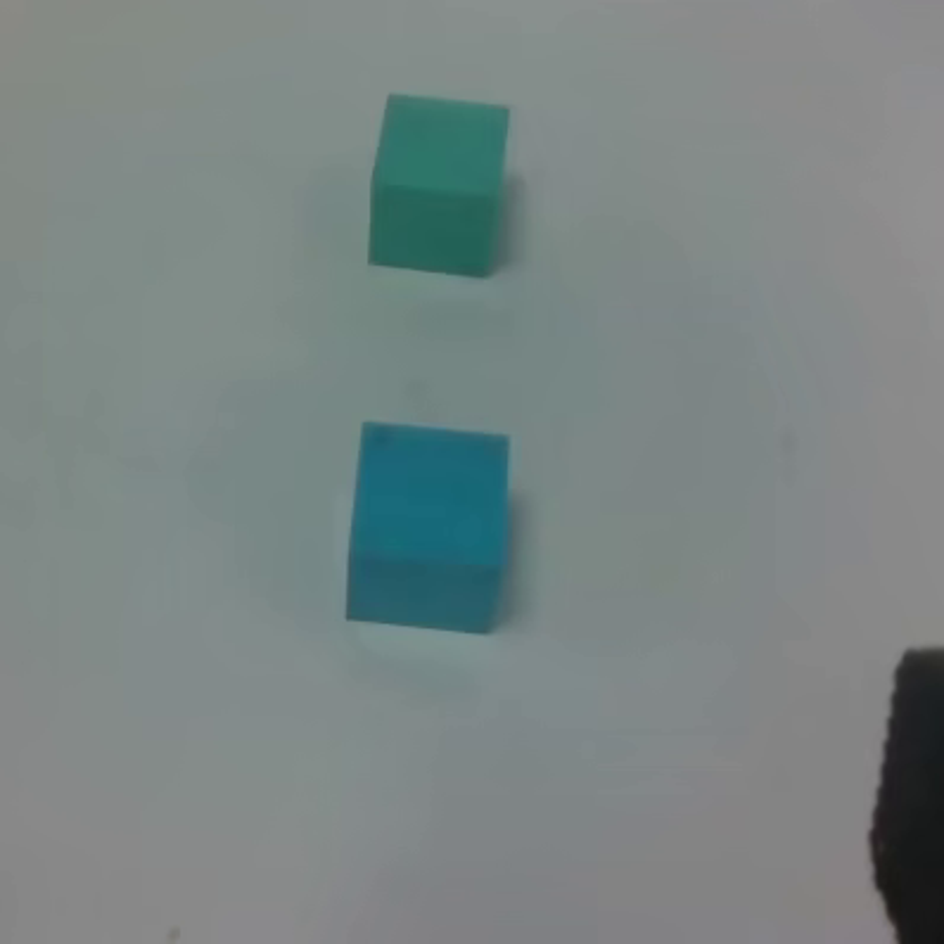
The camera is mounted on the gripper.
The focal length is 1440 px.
Between the teal-green cube at column 439, row 171 and the blue cube at column 428, row 551, the one more in the foreground is the blue cube.
Measured across, the teal-green cube at column 439, row 171 comes to 4 centimeters.
The real-world width of the blue cube at column 428, row 551 is close to 4 centimeters.
The teal-green cube at column 439, row 171 lies at a distance from the blue cube at column 428, row 551 of about 14 centimeters.
